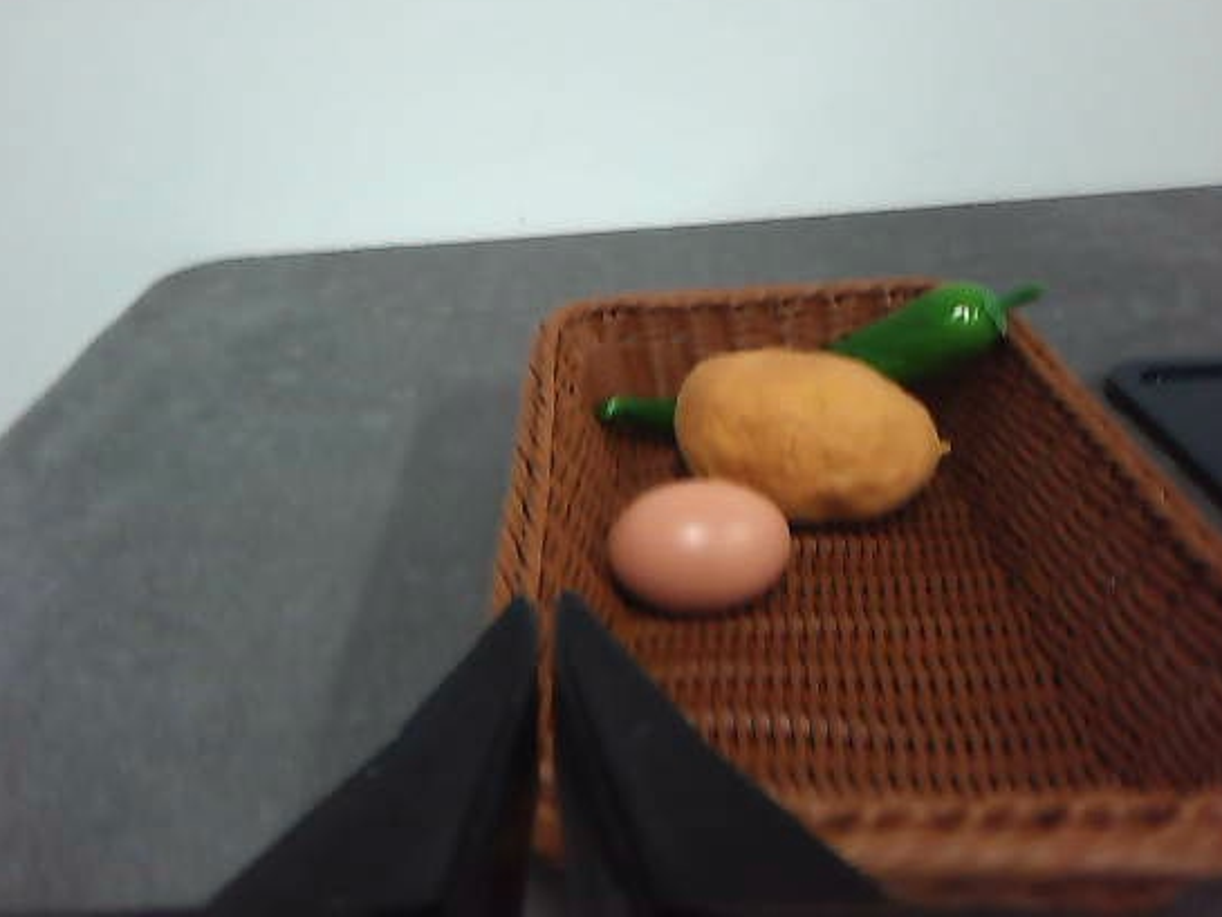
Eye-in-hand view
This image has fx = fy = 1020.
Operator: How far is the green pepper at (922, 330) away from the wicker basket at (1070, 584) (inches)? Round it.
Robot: 5 inches
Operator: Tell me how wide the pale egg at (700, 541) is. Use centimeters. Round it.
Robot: 6 centimeters
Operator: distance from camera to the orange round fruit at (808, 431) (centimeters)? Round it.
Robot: 35 centimeters
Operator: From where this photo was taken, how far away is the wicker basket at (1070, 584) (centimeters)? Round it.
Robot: 31 centimeters
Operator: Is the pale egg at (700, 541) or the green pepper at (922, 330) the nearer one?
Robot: the pale egg
